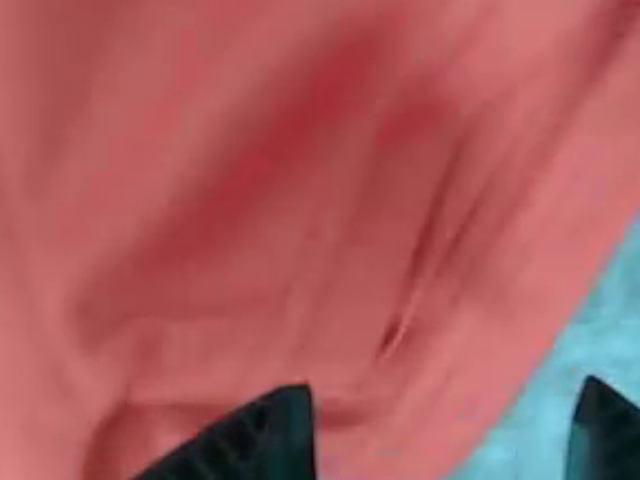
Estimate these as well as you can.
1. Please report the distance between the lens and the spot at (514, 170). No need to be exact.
15 cm
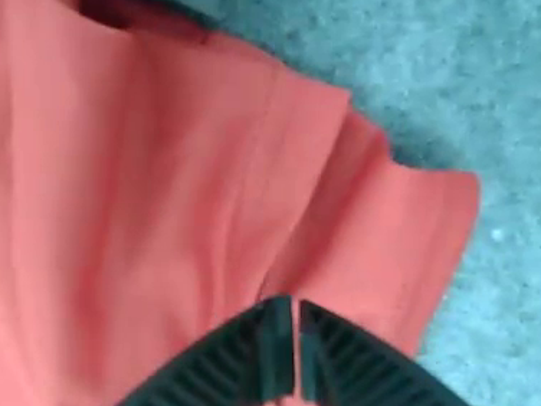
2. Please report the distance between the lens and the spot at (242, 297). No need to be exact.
15 cm
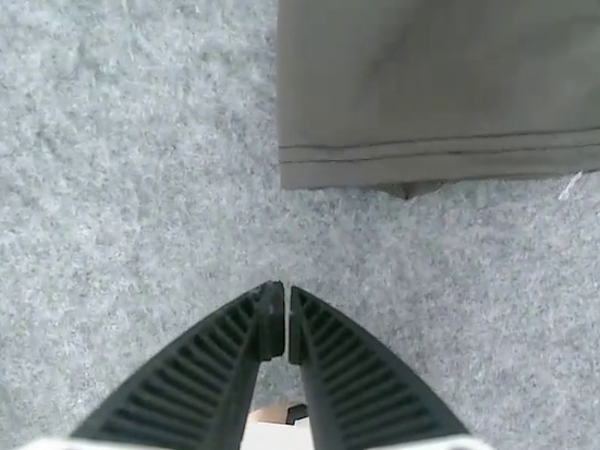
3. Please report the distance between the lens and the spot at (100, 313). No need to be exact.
26 cm
